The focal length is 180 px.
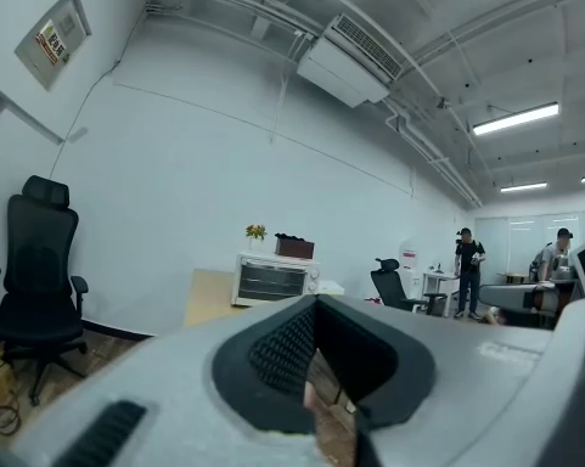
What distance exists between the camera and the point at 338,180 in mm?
2094

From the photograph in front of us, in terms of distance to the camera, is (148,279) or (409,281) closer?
(148,279)

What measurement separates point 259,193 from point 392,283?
172.3 cm

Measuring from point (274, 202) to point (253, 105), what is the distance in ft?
3.392

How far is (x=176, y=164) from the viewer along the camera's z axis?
1.357 metres

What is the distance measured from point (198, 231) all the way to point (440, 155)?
11.725 feet

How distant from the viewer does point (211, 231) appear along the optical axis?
1524 millimetres

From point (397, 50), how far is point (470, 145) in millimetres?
3419

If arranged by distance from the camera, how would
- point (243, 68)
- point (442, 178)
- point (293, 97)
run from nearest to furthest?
point (243, 68), point (293, 97), point (442, 178)

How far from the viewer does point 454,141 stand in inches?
113.39

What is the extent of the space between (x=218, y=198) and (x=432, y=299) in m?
2.359

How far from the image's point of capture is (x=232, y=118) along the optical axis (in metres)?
1.519

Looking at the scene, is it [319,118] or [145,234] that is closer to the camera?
[145,234]

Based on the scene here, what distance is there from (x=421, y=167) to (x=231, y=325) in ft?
13.668

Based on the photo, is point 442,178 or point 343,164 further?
point 442,178

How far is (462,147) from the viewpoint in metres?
3.080

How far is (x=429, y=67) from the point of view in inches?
59.53

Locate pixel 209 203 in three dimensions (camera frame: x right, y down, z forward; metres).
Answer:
(-0.711, -0.242, 1.506)

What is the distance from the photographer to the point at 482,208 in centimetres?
399.1

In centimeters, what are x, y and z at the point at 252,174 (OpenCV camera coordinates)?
(-38.3, -54.5, 164.8)

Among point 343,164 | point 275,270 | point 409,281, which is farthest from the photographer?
point 409,281

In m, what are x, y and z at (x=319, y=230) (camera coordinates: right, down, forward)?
(0.293, -0.031, 1.996)

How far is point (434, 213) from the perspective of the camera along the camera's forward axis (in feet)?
10.830
